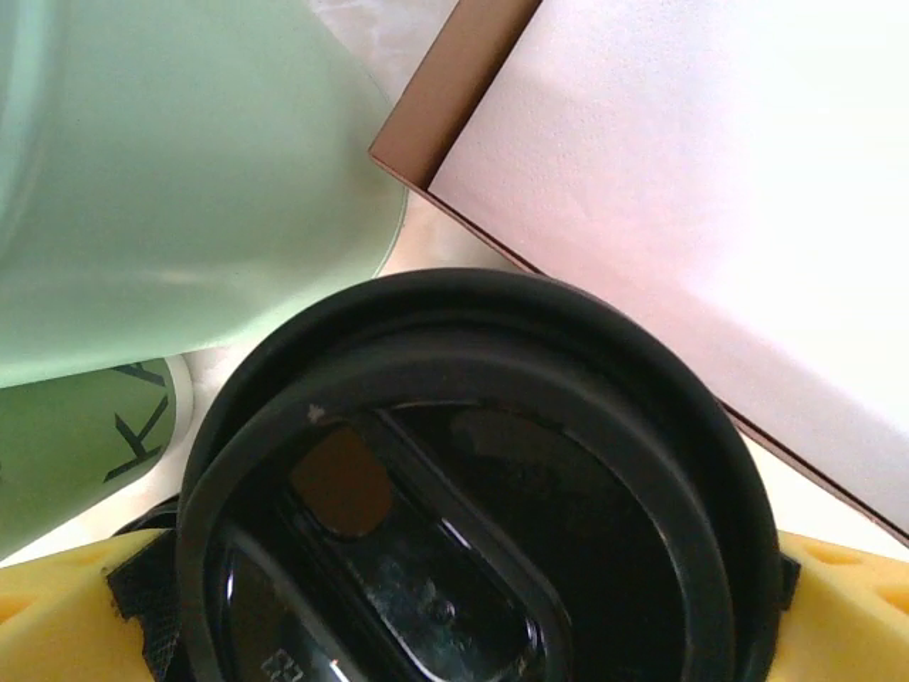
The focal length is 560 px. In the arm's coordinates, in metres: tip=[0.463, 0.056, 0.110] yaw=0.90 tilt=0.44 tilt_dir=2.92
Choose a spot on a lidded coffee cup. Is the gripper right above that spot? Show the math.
Lidded coffee cup: at (469, 469)
Spot straight below the gripper: (458, 558)
Gap right in the picture ≈ 0.005 m
Gap up in the picture ≈ 0.022 m
Picture right, in the arm's axes = (cos(yaw), sin(yaw)) = (cos(0.90), sin(0.90)) = (0.622, 0.783)
Picture up, in the arm's axes = (-sin(yaw), cos(yaw)) = (-0.783, 0.622)
Move = gap right × picture right + gap up × picture up = 0.005 × (0.622, 0.783) + 0.022 × (-0.783, 0.622) = (-0.014, 0.018) m
Target = tip + move = (0.463, 0.056) + (-0.014, 0.018) = (0.449, 0.074) m
Distance to move = √((-0.014)² + 0.018²) = 0.023 m
Lined up (within 0.02 m)? 0.023 ≥ 0.02, so no
